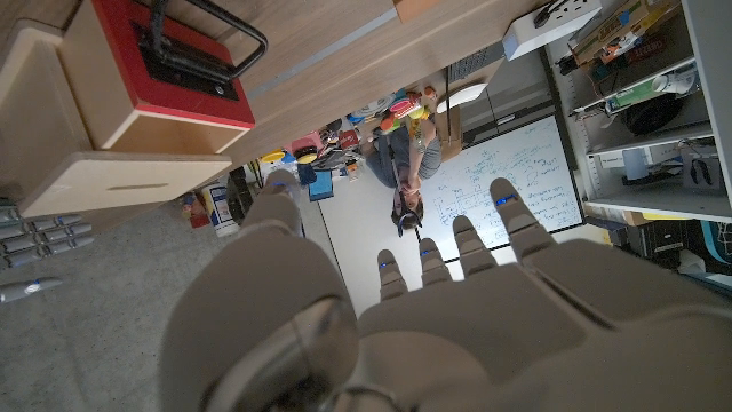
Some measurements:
**Question:** Estimate how far pixel (178, 258) lies from pixel (225, 42) in the physical scene. Round it. Reply in plain English.
**Answer:** They're about 111 centimetres apart.

**Question:** Estimate how far pixel (221, 131) lies from pixel (283, 45) in the physical scene. Round it. Reply in plain English.
**Answer:** They're about 13 centimetres apart.

**Question:** Estimate how far pixel (564, 112) lies from pixel (158, 285) in the physical scene. Round it. Reply in plain English.
**Answer:** They're about 258 centimetres apart.

**Question:** Please tell me whether pixel (178, 258) or pixel (605, 53) is farther from the camera. Reply in plain English.
**Answer:** It would be pixel (605, 53).

**Question:** farther from camera: pixel (564, 112) or pixel (221, 131)? Reply in plain English.
**Answer:** pixel (564, 112)

**Question:** I need to know which is nearer the camera, pixel (225, 42) or pixel (158, 285). Reply in plain English.
**Answer:** It looks like pixel (225, 42) is nearer.

